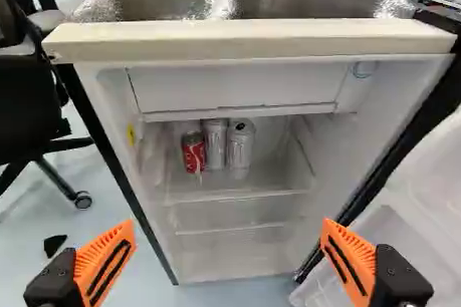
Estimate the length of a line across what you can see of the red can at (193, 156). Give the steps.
Physical span: about 10.0 cm
Edges: (192, 134), (195, 173)
Apparent span = sqrt((195 - 192)^2 + (173 - 134)^2) = 39 px
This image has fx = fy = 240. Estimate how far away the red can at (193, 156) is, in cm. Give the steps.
Depth = focal length * physical span / apparent span = 240 * 10.0 / 39 = 61.5 cm
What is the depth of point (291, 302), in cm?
76.7
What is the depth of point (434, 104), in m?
0.302
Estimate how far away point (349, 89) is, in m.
0.400
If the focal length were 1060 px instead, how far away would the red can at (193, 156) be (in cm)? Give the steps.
Depth = focal length * physical span / apparent span = 1060 * 10.0 / 39 = 271.8 cm
